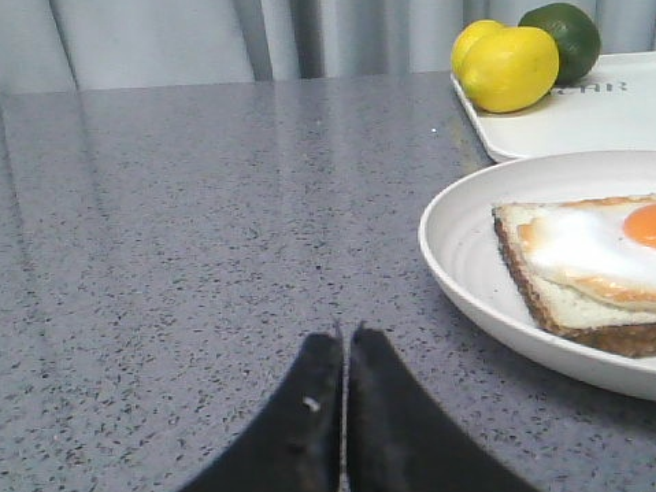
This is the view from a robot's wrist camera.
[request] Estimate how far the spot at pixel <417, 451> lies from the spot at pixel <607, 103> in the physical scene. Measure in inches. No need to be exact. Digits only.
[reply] 20
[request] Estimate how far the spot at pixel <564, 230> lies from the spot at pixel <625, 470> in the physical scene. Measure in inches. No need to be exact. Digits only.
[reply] 4
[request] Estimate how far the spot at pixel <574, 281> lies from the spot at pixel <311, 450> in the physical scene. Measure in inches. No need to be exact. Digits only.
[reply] 8
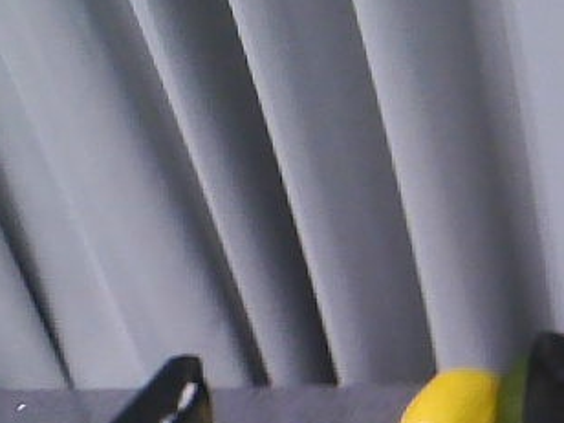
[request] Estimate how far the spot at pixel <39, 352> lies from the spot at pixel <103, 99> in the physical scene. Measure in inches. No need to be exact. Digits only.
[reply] 11
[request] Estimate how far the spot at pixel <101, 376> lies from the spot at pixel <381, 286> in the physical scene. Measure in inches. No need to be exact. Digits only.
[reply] 11
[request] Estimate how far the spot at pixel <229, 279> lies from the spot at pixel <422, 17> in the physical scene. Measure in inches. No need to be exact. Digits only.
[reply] 11
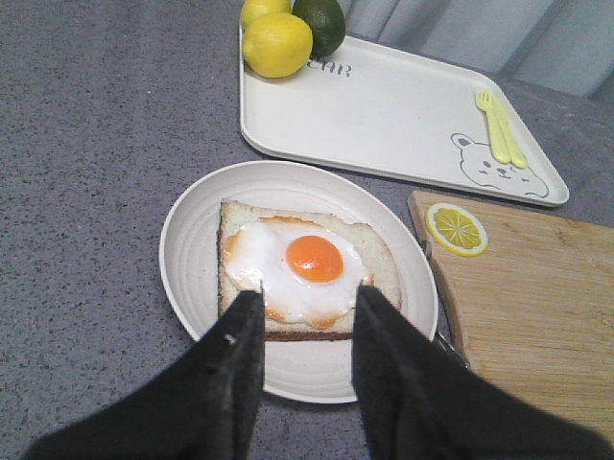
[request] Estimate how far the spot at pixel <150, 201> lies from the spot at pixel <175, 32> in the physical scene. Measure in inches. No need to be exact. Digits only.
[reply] 10
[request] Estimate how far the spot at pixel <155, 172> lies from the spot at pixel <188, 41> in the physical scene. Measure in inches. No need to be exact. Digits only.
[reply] 8
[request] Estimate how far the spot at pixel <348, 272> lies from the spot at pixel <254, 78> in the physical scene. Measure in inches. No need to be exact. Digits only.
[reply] 10
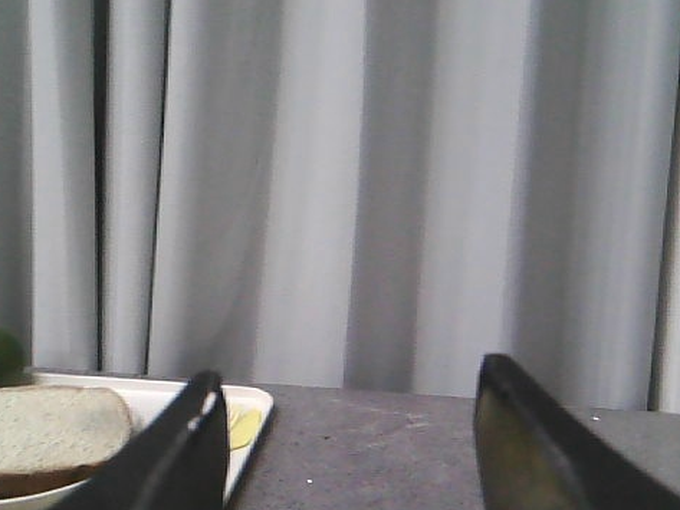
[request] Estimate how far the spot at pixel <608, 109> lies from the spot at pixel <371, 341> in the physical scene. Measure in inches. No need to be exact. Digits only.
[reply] 14
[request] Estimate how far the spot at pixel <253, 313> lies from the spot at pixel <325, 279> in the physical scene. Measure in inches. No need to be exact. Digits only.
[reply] 4
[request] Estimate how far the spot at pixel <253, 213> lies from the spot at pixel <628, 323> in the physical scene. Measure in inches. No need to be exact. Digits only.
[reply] 17
